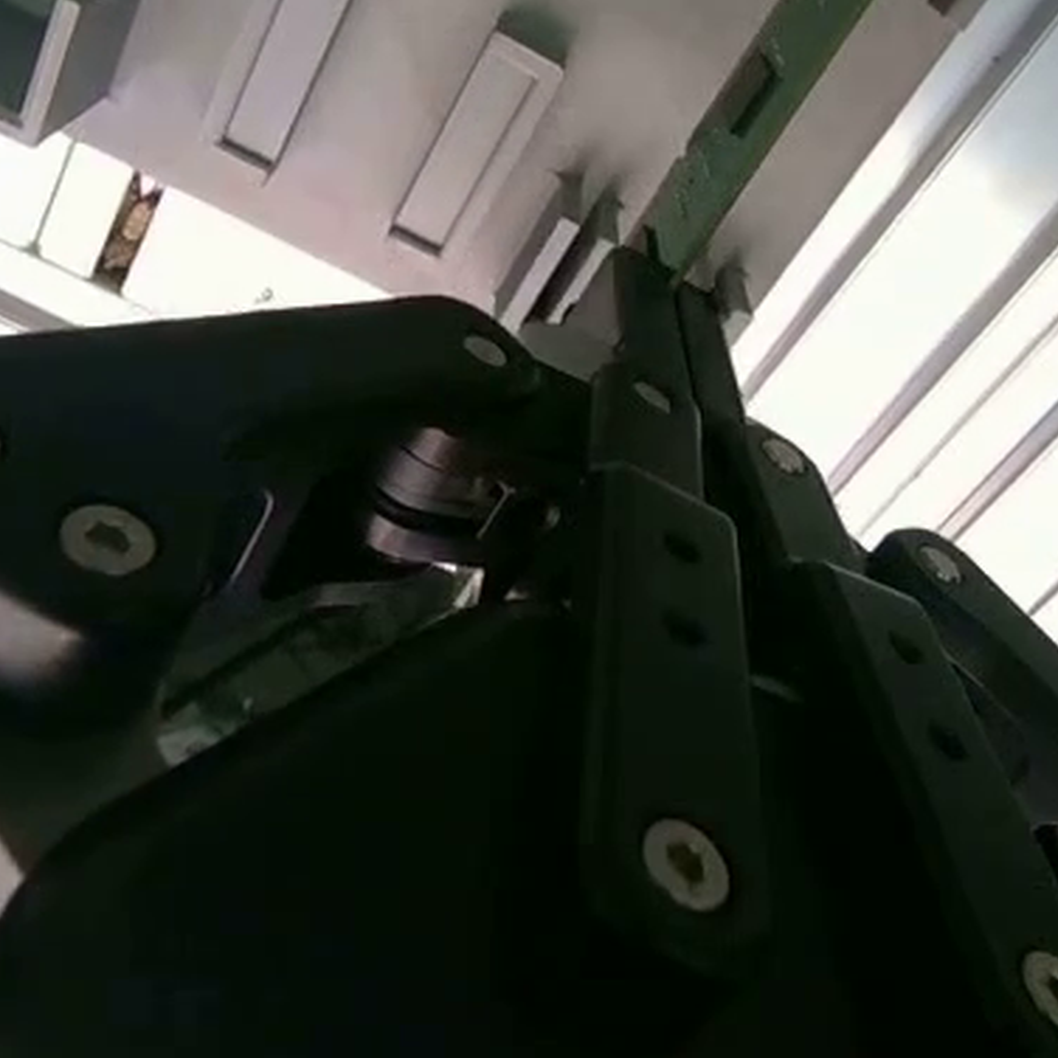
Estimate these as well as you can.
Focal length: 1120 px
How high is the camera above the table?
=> Roughly 0.255 meters
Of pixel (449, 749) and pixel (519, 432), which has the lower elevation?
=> Pixel (519, 432)
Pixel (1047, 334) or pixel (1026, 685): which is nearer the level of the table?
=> Pixel (1047, 334)
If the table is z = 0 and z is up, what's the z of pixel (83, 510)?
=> Roughly 0.195 meters
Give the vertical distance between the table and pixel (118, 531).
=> Roughly 0.196 meters
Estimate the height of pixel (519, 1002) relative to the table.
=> Roughly 0.220 meters
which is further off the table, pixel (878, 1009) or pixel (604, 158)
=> Pixel (878, 1009)
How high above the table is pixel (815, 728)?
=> Roughly 0.191 meters
